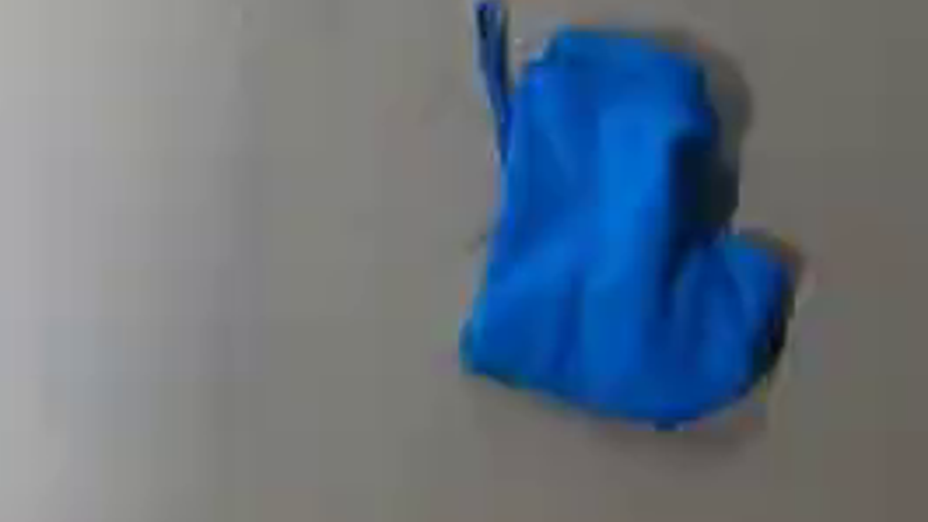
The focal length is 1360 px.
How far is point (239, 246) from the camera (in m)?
0.574
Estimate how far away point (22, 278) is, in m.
0.580
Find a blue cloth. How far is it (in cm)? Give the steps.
Location: (628, 306)
Opposite edges: (622, 413), (638, 39)
Size in pixels = sqrt((638 - 622)^2 + (413 - 39)^2) = 374 px
Real size ≈ 15.1 cm
Depth = focal length * real size / size in pixels = 1360 * 15.1 / 374 = 54.9 cm
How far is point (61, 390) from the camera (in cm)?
58.9
